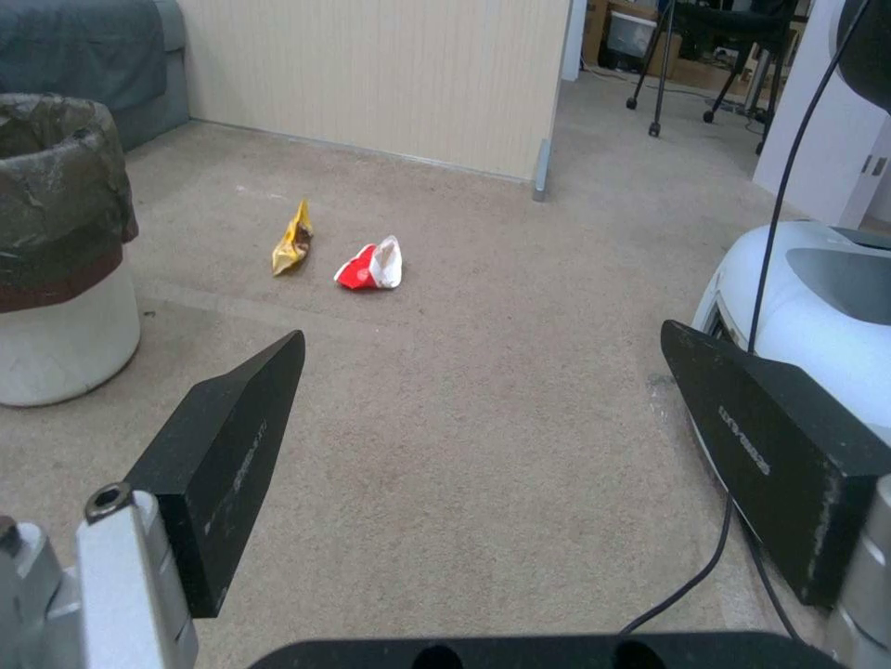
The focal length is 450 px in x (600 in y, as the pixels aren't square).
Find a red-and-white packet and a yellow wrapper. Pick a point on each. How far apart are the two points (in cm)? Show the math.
Red-and-white packet: pixel (371, 267), depth ≈ 92.2 cm
Yellow wrapper: pixel (291, 243), depth ≈ 97.8 cm
Difference in the image plane ≈ 18.8 cm
Depth difference = 97.8 - 92.2 = 5.6 cm
Total distance = √(difference in the image plane² + depth difference²) = √(18.8² + 5.6²) = 19.6 cm
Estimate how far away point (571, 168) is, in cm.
167.4
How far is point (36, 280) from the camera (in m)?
0.537
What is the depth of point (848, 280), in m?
0.588
